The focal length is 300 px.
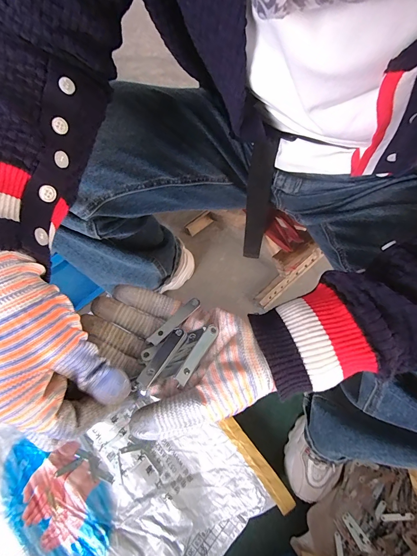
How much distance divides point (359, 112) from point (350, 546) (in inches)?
28.24

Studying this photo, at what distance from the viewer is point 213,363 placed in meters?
0.205

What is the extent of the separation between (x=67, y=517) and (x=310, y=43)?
750 millimetres

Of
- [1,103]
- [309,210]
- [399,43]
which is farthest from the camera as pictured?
[309,210]

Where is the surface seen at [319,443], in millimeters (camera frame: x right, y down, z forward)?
(176, 264, 482)

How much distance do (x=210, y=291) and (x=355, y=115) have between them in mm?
535

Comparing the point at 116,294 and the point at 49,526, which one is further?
the point at 49,526

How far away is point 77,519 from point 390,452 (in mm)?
548

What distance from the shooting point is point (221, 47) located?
0.645 ft

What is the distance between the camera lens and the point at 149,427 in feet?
0.635

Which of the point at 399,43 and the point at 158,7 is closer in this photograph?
the point at 399,43

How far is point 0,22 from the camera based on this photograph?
21.4cm

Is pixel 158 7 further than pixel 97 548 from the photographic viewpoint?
No

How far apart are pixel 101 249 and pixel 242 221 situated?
0.335m

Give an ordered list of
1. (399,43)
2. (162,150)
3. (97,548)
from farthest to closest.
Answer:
(97,548) > (162,150) > (399,43)

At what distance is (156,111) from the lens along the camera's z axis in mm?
345

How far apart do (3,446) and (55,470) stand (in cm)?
11.2

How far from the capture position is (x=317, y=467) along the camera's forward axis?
53.6 cm

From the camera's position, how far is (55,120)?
221 millimetres

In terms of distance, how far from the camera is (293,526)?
55.1 centimetres

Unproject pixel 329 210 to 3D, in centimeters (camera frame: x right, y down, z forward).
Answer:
(16.3, -9.2, 40.8)

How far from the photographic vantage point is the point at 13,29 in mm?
212

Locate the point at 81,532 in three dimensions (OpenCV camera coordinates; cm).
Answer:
(-22.7, 45.6, 54.2)
